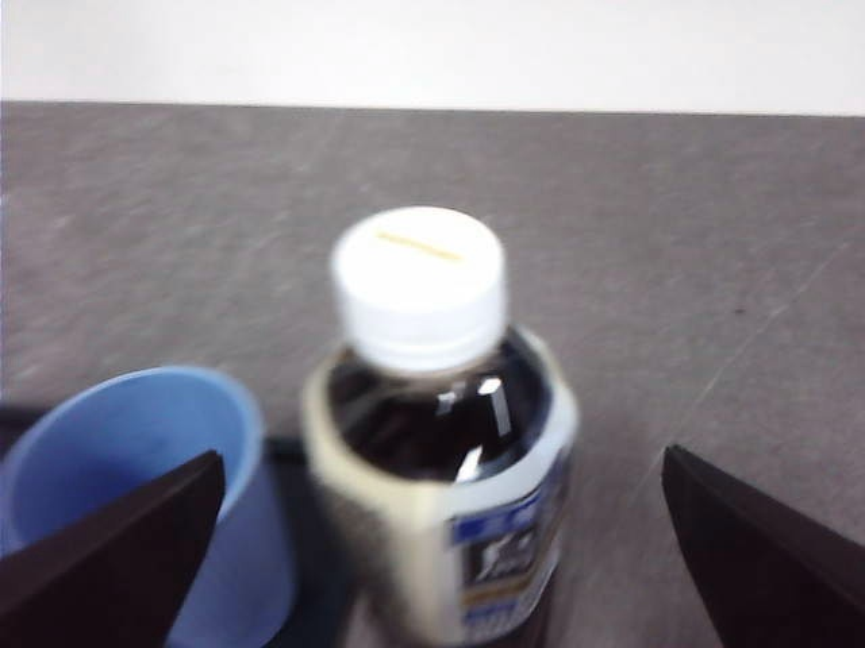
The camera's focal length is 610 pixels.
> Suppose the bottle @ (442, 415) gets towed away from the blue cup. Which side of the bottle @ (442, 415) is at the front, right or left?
Right
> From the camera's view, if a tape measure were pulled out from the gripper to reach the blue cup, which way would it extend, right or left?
Left
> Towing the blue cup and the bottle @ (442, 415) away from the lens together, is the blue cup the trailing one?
No
